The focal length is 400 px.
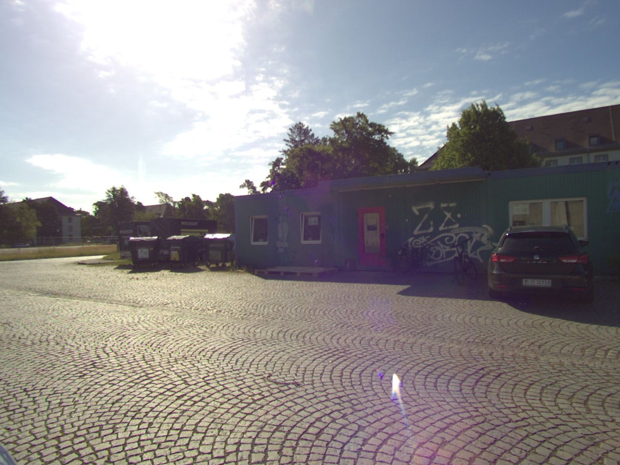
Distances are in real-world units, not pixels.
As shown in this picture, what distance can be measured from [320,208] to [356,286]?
5.09 metres

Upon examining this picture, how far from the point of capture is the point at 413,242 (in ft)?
42.3

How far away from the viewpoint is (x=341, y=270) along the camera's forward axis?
1446 cm

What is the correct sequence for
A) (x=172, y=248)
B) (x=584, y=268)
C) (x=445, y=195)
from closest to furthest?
(x=584, y=268)
(x=445, y=195)
(x=172, y=248)

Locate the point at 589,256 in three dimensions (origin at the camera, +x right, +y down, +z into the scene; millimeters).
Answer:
(4789, 395, 7048)

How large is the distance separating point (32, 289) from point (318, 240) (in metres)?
9.71

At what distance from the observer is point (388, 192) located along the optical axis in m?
13.6

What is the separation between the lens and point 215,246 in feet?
58.2

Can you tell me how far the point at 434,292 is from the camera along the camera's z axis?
898 centimetres

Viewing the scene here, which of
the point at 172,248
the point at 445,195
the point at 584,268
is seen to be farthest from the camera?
the point at 172,248

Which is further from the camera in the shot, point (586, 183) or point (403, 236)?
point (403, 236)

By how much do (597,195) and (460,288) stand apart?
4790mm

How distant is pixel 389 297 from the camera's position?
859cm

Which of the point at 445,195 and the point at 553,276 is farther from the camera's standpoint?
the point at 445,195

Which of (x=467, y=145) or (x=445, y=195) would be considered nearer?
(x=445, y=195)

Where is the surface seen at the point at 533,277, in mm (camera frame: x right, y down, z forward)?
(3934, 769, 7229)

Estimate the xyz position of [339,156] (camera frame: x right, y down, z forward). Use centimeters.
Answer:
(303, -770, 4235)

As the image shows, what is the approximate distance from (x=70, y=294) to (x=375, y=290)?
875 cm

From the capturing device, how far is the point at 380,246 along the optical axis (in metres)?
13.7

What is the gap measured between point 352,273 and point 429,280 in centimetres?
308

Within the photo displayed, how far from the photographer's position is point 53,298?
10.6 meters

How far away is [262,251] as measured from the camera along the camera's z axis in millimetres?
16286

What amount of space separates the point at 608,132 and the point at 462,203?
2399 inches
